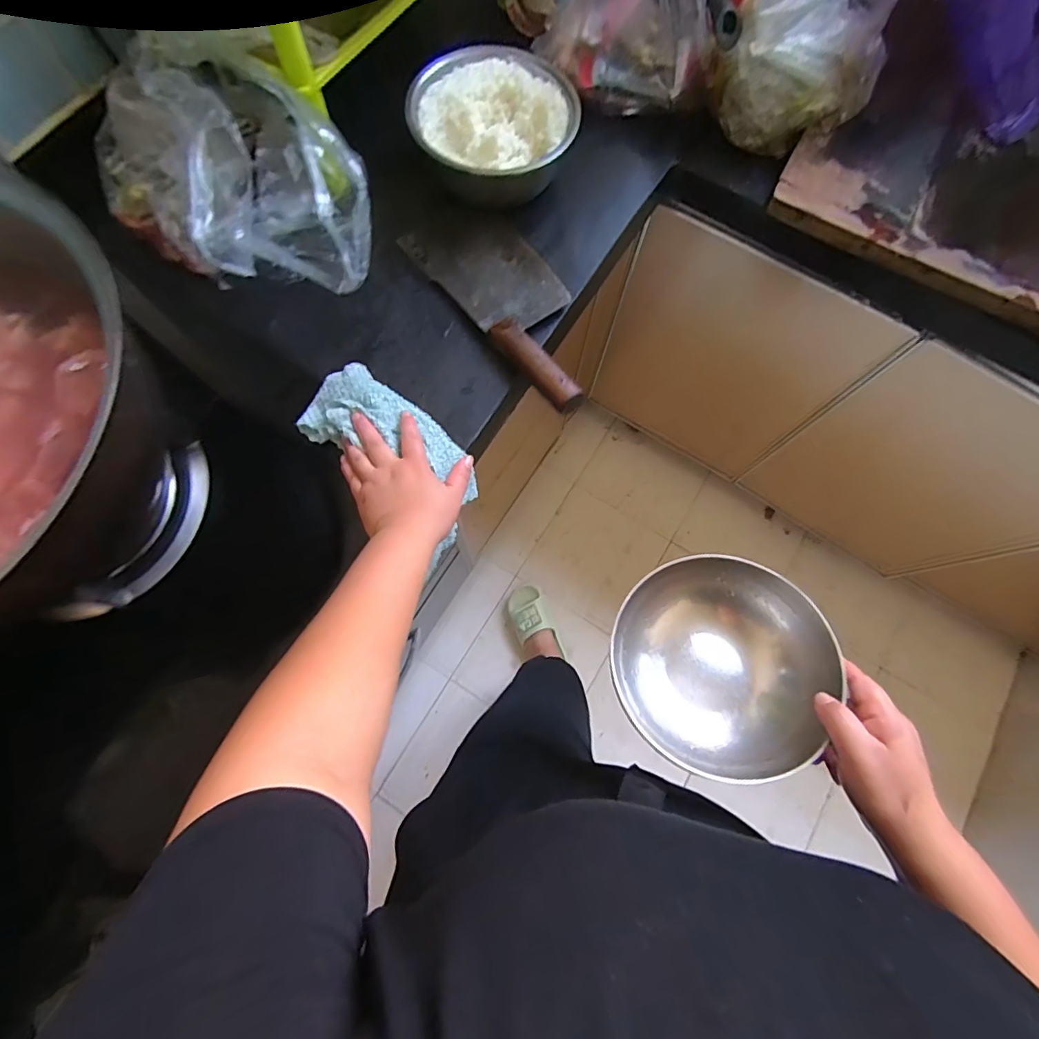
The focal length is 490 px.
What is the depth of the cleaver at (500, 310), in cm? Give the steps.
Edges: (412, 230), (580, 403)
True size ≈ 26.7 cm
Apparent size = √((580 - 412)² + (403 - 230)²) = 241 px
Distance = focal length × true size / apparent size = 490 × 26.7 / 241 = 54.3 cm
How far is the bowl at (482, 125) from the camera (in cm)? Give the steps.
Edges: (405, 119), (581, 119)
True size ≈ 20.5 cm
Apparent size = 581 - 405 = 176 px
Distance = focal length × true size / apparent size = 490 × 20.5 / 176 = 57.1 cm
